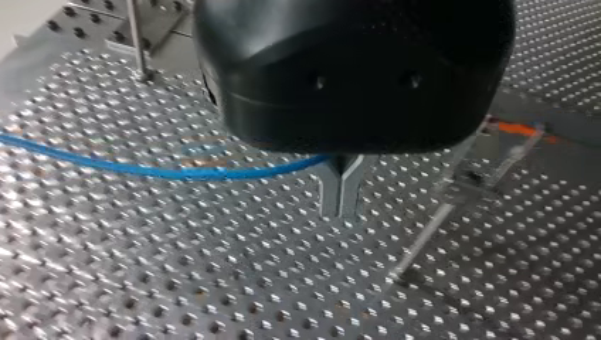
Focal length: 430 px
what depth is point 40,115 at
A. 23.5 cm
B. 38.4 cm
B.
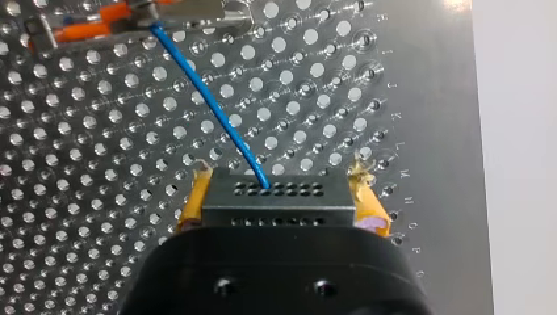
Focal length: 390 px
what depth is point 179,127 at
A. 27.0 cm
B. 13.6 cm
A.
